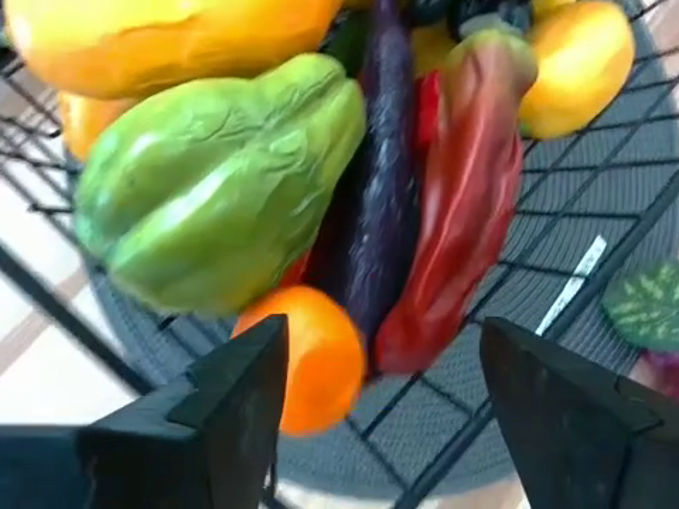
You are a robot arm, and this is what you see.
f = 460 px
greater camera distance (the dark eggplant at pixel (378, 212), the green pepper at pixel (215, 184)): dark eggplant
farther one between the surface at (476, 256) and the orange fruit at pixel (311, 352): surface at (476, 256)
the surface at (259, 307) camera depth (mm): 136
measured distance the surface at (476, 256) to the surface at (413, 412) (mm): 139
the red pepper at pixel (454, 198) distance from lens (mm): 144
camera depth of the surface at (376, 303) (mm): 158
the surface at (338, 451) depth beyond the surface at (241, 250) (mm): 125
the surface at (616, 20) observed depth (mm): 196
